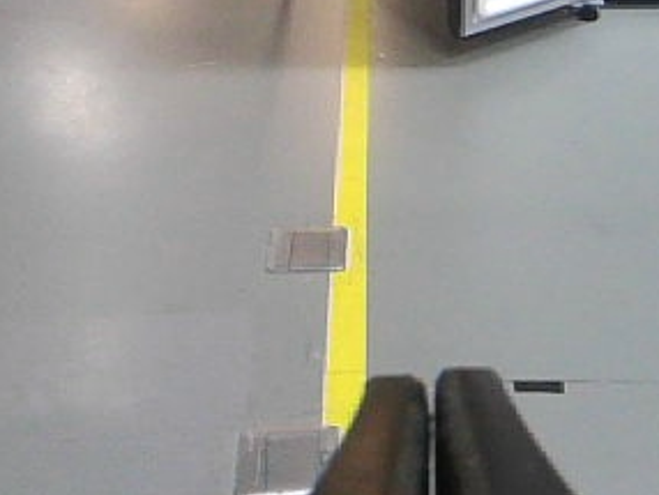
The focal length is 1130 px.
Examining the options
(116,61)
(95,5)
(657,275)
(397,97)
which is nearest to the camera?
(657,275)

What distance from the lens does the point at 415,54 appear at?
2270 mm

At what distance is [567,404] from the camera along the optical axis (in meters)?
1.413

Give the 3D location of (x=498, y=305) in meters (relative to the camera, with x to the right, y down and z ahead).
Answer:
(0.235, 0.081, 1.581)

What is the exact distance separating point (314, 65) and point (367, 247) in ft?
2.122

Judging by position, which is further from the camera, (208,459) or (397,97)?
(397,97)

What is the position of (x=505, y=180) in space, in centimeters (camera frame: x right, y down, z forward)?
(28.9, -10.9, 185.2)

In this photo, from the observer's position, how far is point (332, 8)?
248.3 centimetres

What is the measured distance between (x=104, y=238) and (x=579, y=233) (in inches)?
28.45

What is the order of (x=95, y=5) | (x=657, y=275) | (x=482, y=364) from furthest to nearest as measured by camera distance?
1. (x=95, y=5)
2. (x=657, y=275)
3. (x=482, y=364)

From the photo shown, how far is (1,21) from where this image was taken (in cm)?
249.1

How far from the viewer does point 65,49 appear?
2.359 m

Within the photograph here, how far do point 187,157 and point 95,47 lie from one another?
1.739 feet

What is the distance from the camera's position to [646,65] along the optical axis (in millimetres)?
2189

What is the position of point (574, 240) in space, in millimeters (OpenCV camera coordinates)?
(370, -9, 1702)

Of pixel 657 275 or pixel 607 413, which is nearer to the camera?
pixel 607 413

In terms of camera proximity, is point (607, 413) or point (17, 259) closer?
point (607, 413)

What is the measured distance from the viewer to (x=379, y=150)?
1.959 metres

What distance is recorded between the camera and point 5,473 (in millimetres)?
1377

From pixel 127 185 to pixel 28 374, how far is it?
0.467m

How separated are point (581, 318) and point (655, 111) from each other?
64.4 centimetres

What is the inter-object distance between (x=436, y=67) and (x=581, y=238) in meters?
0.635

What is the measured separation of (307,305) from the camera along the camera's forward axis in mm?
1605
